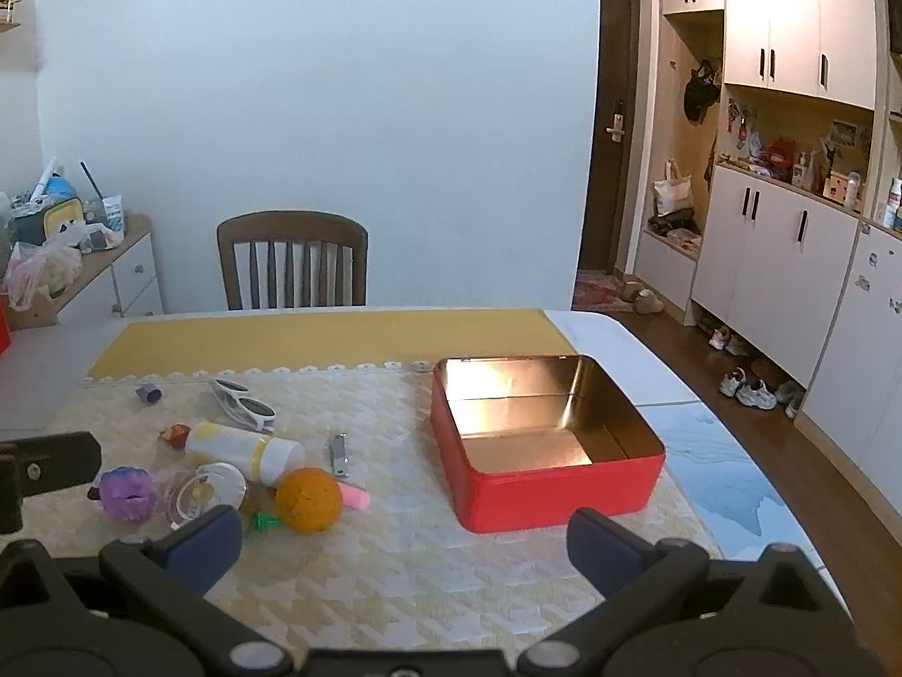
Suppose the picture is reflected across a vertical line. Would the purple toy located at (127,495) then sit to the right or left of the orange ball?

right

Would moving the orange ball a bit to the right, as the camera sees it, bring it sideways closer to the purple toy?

no

